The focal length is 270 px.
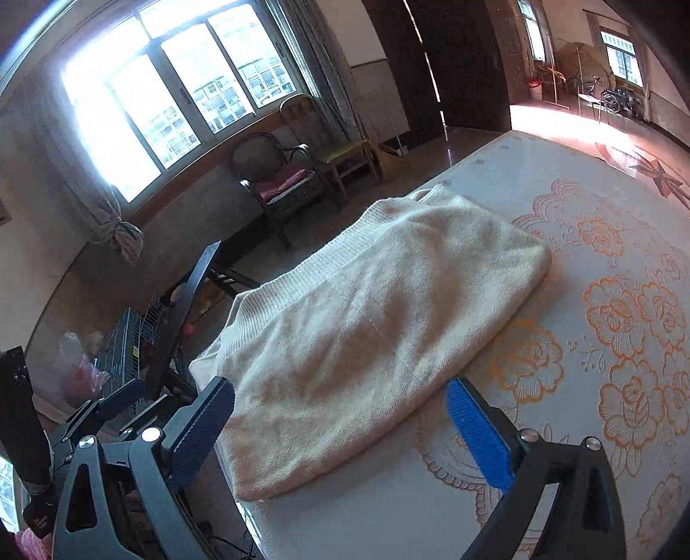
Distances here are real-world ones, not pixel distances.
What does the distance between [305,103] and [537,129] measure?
8.633 feet

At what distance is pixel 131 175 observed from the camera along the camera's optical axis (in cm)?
142.9

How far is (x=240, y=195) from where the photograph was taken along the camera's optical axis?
6.354ft

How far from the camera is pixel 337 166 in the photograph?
1906 mm

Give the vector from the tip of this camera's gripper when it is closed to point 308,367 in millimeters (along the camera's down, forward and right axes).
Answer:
(31, 136, -33)

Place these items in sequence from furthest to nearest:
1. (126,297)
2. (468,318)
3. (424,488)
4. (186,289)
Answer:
(126,297), (186,289), (468,318), (424,488)

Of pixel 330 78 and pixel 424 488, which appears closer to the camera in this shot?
pixel 424 488

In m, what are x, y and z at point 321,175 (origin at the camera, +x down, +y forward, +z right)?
(-0.890, 1.738, -0.134)

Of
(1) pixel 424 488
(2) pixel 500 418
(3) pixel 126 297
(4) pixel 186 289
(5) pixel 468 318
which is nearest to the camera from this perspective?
(2) pixel 500 418

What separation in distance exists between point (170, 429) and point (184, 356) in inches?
75.72

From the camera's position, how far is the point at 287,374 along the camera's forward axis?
0.267 m

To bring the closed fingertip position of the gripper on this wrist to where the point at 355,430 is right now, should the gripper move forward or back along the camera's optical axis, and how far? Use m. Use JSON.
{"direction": "forward", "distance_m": 0.090}

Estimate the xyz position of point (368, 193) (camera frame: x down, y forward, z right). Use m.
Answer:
(-0.865, 2.015, 0.230)

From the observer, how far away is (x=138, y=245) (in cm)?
148.4

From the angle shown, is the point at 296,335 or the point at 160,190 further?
the point at 160,190

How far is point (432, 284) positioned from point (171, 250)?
2.218 m

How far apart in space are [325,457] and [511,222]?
0.388 metres

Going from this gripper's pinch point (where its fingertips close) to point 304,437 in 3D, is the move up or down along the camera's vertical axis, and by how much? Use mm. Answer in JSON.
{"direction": "down", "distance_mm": 94}

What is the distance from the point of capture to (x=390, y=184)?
6.581 feet

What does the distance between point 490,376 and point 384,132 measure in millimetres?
2660

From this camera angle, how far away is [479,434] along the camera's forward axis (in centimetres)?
7.9

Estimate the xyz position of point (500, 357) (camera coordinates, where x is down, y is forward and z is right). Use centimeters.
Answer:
(5.6, 22.6, 15.9)

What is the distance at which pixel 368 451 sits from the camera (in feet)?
0.726

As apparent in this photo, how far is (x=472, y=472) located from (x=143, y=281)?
2.459m

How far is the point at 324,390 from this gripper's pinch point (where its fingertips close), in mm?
136

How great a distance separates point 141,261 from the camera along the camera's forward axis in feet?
5.711
